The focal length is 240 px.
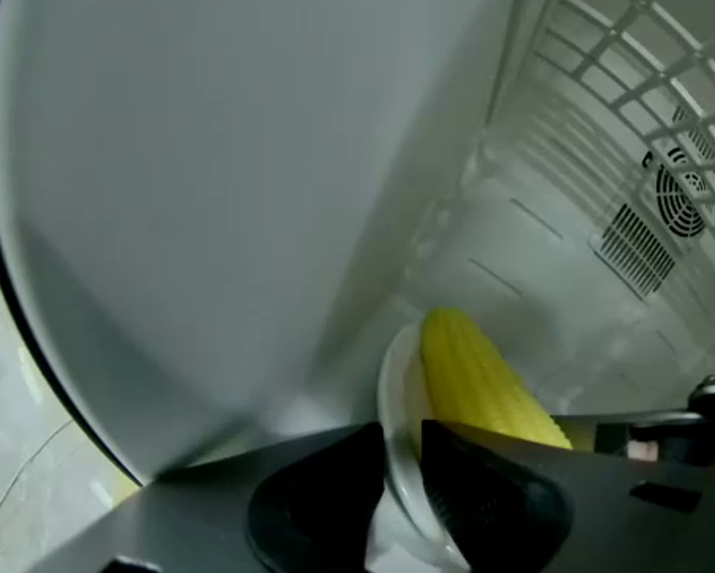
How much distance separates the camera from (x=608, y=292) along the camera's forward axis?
0.142 meters

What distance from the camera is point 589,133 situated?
0.389 feet

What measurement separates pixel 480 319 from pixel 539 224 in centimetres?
9.7

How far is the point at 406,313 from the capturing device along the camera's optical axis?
20.7 cm

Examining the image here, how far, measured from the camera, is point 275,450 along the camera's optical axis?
0.068m

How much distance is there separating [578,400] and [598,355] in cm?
5.7

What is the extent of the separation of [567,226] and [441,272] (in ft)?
0.380

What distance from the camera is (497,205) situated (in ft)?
0.549

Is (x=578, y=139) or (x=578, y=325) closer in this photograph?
(x=578, y=139)

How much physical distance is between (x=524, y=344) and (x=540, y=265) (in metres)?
0.077

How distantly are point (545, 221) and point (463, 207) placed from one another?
70 mm

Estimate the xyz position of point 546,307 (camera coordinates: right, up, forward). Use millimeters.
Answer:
(166, -16, 170)

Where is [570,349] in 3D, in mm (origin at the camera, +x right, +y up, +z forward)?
(202, -58, 167)

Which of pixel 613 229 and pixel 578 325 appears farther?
pixel 578 325

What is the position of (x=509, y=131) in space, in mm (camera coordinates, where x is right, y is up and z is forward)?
(112, 125, 147)

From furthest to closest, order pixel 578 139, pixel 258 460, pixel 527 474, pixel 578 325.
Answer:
pixel 578 325 → pixel 578 139 → pixel 258 460 → pixel 527 474

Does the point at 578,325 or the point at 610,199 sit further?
the point at 578,325

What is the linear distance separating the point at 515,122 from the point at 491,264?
4.68 inches

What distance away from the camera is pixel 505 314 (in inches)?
7.32

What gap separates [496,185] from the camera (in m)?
0.164

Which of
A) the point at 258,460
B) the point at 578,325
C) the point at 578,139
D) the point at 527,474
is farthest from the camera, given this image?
the point at 578,325

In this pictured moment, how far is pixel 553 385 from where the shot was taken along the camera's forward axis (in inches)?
7.10

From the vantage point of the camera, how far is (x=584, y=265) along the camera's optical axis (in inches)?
5.83
